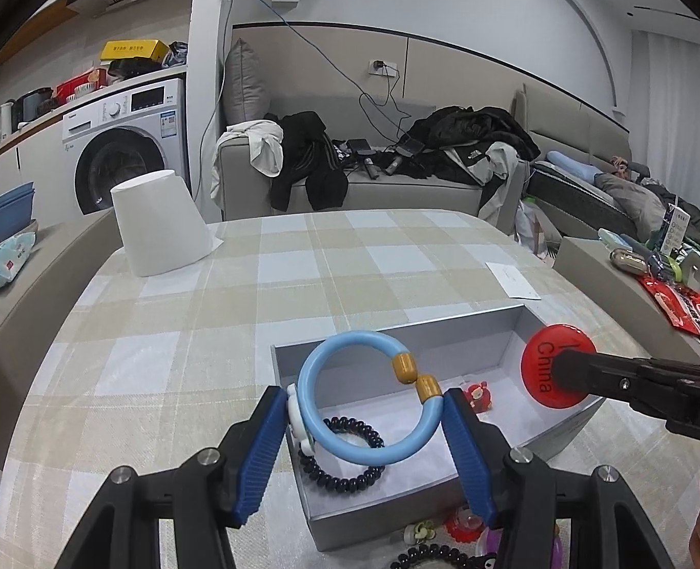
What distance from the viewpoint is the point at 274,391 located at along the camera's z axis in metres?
0.107

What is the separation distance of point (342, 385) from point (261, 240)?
30.6 cm

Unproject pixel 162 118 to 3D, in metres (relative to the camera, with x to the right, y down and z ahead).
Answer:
(-0.748, -0.687, 0.976)

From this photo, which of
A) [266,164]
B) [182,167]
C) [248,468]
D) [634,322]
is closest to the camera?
[248,468]

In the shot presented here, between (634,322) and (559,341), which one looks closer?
(559,341)

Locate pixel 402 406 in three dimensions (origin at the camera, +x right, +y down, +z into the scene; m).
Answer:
(0.036, 0.084, 0.205)

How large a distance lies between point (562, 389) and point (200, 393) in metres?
0.234

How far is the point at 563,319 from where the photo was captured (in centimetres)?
30.7

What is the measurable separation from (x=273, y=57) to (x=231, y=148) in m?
0.864

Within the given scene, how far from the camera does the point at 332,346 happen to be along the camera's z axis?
0.128m

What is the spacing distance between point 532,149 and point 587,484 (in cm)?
175.1

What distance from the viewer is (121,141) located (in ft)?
3.043

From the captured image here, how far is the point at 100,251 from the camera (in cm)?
42.0

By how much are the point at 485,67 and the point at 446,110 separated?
695mm

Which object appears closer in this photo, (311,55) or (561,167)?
(311,55)

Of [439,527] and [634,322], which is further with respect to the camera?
[634,322]

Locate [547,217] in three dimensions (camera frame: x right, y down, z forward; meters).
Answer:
(1.196, -0.446, 1.639)

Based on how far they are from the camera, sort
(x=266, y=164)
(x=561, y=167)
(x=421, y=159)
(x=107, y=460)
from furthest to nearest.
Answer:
1. (x=561, y=167)
2. (x=421, y=159)
3. (x=266, y=164)
4. (x=107, y=460)

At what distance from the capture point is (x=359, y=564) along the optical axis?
11.3 centimetres

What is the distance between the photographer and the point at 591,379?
0.105 meters

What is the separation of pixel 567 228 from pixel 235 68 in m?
1.995

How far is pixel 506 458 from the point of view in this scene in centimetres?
6.5

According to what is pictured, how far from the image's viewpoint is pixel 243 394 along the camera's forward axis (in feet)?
0.689
